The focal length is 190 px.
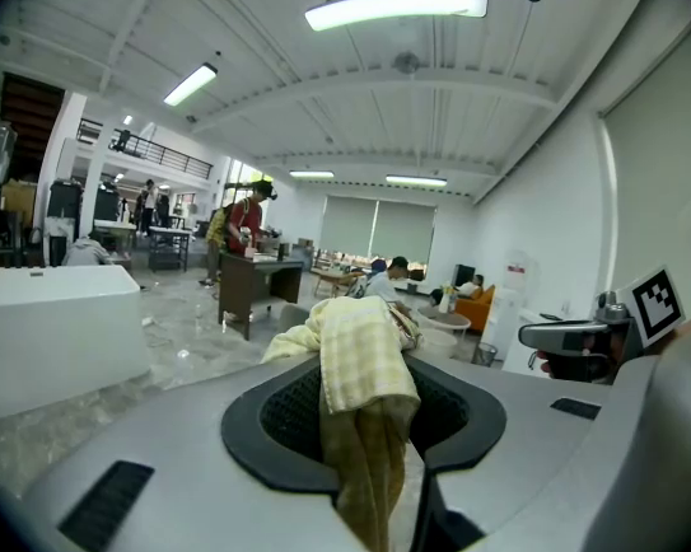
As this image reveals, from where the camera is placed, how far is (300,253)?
5.197 metres

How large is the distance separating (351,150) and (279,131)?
139.9cm

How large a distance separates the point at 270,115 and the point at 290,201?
2.863 m

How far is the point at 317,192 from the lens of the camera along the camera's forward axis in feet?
16.247

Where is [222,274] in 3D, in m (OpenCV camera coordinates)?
(-1.206, -0.001, 1.721)

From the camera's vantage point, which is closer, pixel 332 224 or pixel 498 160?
pixel 498 160

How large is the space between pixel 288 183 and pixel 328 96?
293.6cm

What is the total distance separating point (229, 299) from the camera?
1713 millimetres

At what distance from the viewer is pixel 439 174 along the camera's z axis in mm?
3396

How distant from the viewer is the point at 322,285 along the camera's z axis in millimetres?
4274

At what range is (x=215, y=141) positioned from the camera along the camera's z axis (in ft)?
9.705

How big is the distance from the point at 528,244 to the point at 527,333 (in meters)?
2.637

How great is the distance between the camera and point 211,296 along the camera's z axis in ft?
7.955

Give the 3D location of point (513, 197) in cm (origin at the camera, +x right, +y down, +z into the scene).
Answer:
(262.1, -117.7, 223.7)

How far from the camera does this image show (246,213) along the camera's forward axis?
1.863 m

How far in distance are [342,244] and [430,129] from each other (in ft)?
11.233

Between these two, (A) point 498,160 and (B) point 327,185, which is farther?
(B) point 327,185

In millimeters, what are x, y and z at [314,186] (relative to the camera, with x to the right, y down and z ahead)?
(-866, -2469, 4946)

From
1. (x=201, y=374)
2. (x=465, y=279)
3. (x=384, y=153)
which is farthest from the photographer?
(x=465, y=279)

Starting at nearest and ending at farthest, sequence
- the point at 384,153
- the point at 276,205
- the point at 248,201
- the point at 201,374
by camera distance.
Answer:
the point at 201,374, the point at 248,201, the point at 384,153, the point at 276,205

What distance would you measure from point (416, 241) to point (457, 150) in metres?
2.427

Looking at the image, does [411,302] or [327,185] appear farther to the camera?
[327,185]

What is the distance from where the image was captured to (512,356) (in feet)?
3.672
